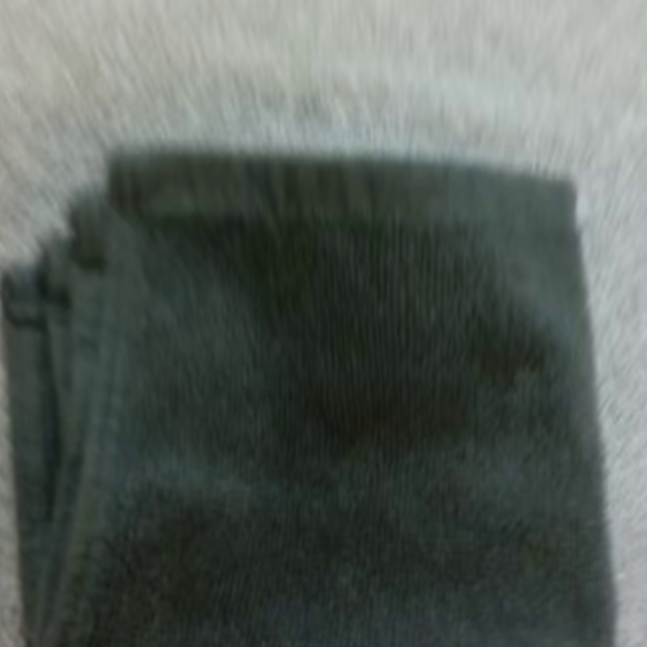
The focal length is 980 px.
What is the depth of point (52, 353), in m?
0.22
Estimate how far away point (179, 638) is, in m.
0.19
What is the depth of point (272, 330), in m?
0.20
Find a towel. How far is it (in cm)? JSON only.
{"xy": [308, 462], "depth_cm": 20.2}
